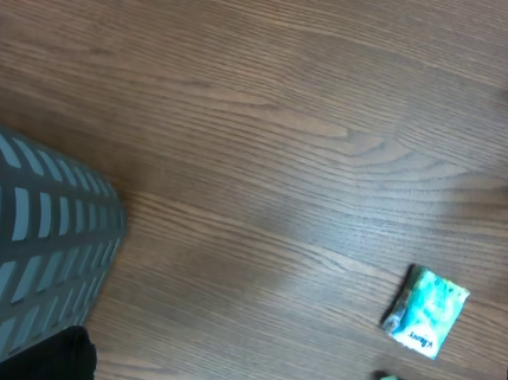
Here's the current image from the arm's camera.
breadth of the small teal packet at [428, 307] (inches): 2
nearest pick (the grey slatted bin at [14, 217], the small teal packet at [428, 307]): grey slatted bin
